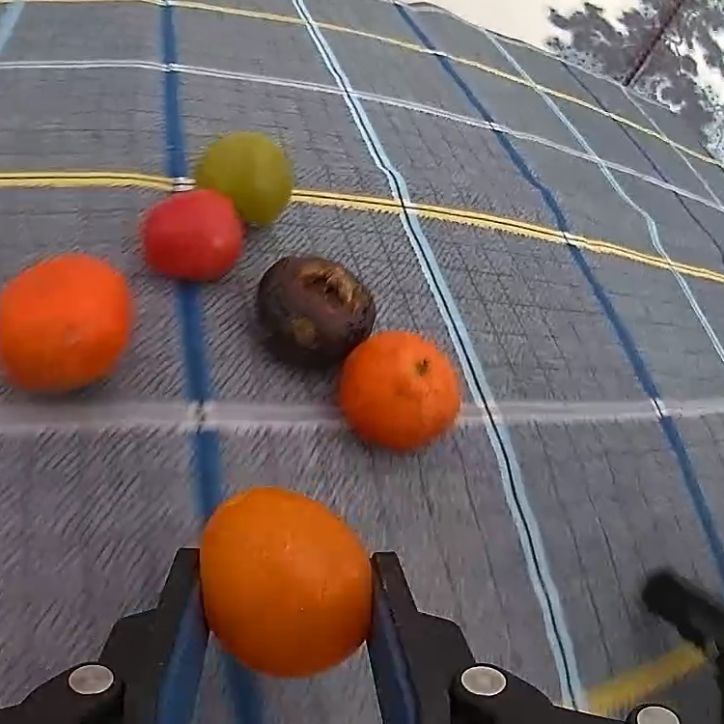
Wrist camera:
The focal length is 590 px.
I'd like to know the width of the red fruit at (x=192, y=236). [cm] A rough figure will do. Around 3 cm.
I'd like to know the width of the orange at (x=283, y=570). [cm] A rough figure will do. Around 3 cm.
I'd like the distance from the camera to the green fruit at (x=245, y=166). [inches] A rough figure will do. Around 8 in.
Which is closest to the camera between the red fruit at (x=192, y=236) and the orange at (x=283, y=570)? The orange.
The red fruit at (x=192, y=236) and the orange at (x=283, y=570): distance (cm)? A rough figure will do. Around 12 cm.
